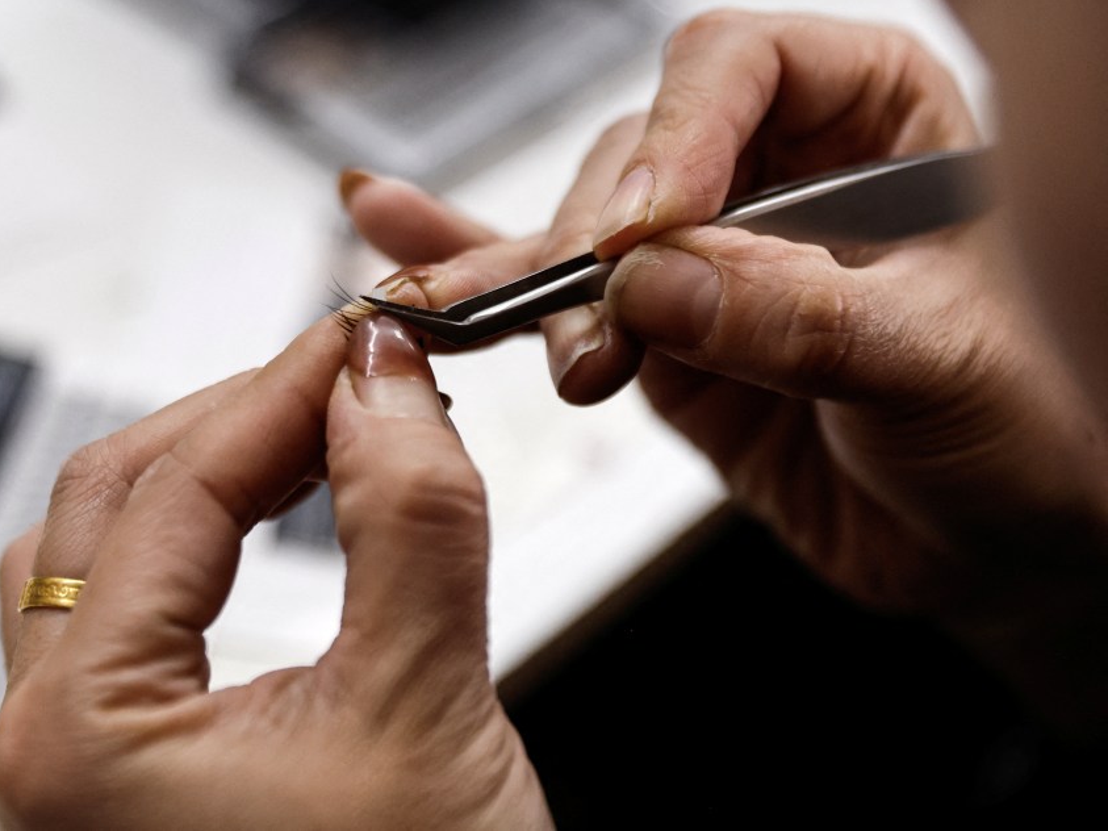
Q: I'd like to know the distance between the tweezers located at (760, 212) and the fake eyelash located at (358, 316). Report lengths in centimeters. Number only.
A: 6.0
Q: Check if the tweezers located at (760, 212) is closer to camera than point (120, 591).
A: No.
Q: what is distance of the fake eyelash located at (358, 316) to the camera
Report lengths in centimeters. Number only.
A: 22.3
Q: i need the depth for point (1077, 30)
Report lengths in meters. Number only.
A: 0.172
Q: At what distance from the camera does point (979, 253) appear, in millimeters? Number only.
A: 253
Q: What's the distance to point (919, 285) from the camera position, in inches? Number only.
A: 9.5
